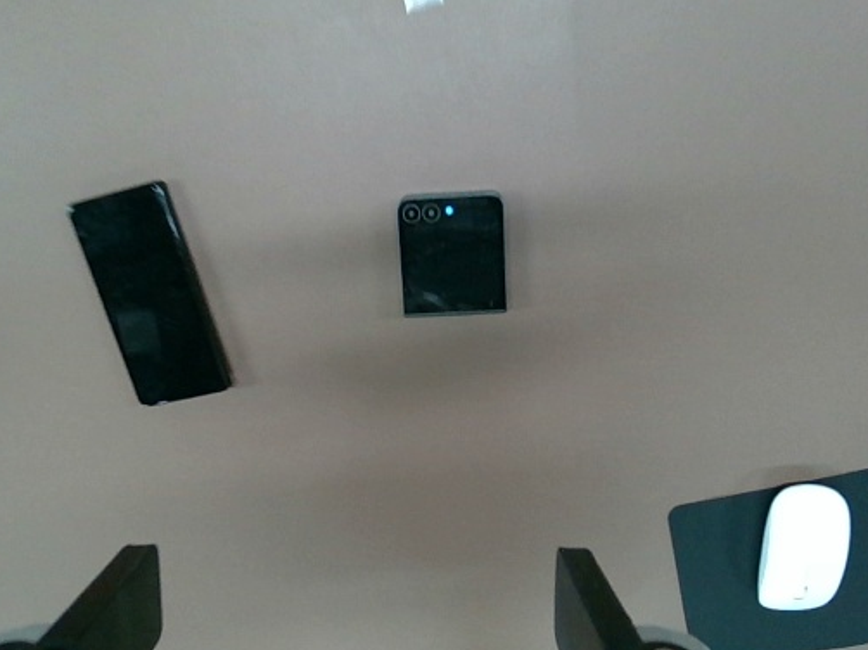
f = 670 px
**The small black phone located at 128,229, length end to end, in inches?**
6.1 inches

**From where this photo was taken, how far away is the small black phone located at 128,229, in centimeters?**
46.7 centimeters

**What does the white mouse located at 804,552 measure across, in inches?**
2.4 inches

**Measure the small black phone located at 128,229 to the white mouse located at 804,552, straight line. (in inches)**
21.6 inches

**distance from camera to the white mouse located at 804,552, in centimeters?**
49.8 centimeters

